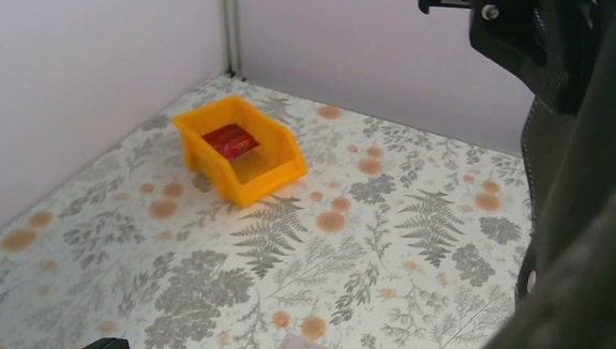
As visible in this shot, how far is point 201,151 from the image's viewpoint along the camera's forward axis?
26.52 inches

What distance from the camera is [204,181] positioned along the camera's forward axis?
72.3cm

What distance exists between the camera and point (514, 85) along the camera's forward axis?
31.88 inches

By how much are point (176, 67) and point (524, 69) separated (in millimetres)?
808

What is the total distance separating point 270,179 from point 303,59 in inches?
14.83

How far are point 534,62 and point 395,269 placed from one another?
1.585 ft

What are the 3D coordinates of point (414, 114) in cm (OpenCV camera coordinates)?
(21.4, -12.1, 92.7)

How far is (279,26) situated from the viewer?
946 mm

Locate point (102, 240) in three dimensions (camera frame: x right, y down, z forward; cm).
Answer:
(-26.9, 8.7, 62.6)

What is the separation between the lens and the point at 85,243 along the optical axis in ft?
2.036

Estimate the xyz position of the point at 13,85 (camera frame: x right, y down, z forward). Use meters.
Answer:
(-0.360, -0.109, 0.601)

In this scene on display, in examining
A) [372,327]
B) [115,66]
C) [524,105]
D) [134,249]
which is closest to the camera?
[372,327]

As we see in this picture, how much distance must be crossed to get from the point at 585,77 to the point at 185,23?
2.750ft

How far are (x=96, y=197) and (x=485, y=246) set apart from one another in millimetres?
559

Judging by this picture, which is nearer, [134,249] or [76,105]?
[134,249]

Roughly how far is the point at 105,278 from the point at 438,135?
590 mm

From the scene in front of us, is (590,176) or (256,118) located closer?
(590,176)

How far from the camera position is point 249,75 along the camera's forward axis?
3.427 ft

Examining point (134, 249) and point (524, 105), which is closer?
point (134, 249)

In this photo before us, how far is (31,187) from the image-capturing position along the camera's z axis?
2.180 ft

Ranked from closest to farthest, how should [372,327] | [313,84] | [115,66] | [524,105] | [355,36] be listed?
[372,327] < [115,66] < [524,105] < [355,36] < [313,84]

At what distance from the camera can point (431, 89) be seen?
0.883 metres

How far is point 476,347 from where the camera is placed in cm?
51.2
